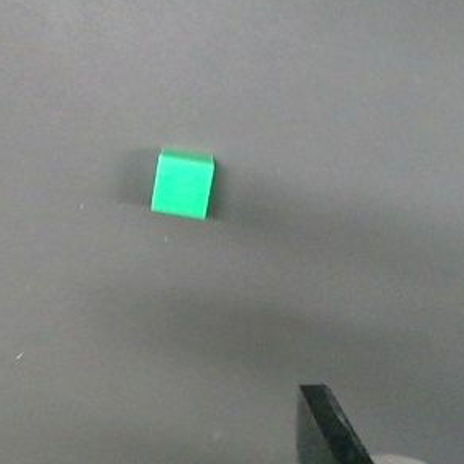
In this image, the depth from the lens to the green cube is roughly forty centimetres.
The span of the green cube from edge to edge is three centimetres.
